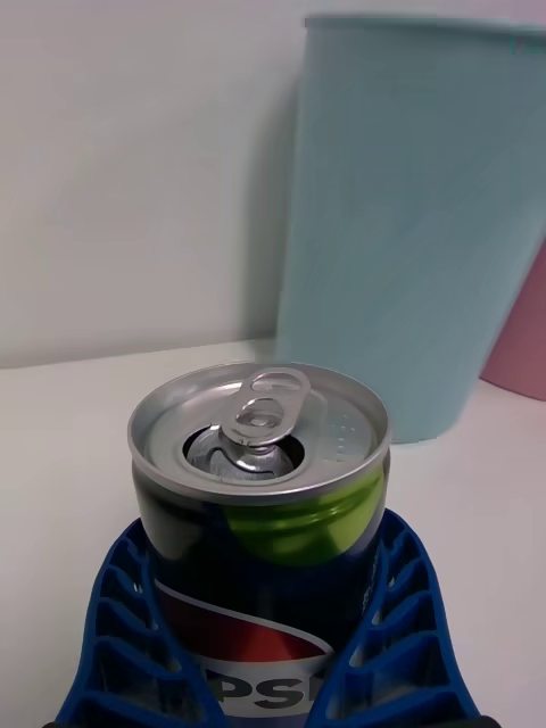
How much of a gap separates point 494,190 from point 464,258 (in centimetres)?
3.4

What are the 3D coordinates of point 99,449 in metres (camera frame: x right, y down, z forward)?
(-0.103, 0.050, 0.267)

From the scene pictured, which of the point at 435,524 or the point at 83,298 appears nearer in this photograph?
the point at 435,524

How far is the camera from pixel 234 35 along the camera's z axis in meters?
0.26

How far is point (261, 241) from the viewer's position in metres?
0.34

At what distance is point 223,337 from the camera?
0.38 m

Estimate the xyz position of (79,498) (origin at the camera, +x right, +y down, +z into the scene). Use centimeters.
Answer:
(-10.2, 7.1, 23.7)

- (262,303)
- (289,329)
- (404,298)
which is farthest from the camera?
(262,303)

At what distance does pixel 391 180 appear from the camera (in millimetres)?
208

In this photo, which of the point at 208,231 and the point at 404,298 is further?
the point at 208,231

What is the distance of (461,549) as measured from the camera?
231 mm

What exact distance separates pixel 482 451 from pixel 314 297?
156mm

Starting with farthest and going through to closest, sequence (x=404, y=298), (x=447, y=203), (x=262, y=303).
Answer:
(x=262, y=303), (x=404, y=298), (x=447, y=203)

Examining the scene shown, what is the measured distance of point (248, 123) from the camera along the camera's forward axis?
0.960 ft

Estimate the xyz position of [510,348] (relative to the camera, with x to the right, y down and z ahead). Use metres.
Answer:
(0.184, -0.014, 0.343)

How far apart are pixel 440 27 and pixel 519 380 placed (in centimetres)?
26.4

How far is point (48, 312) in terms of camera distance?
316 millimetres

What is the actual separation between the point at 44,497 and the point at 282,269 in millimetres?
234

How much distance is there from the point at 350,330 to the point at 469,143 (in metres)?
0.11

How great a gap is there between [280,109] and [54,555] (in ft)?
0.96

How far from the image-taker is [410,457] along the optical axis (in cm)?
28.7

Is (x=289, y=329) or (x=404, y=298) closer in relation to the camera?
(x=404, y=298)

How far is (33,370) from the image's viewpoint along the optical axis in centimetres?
32.3
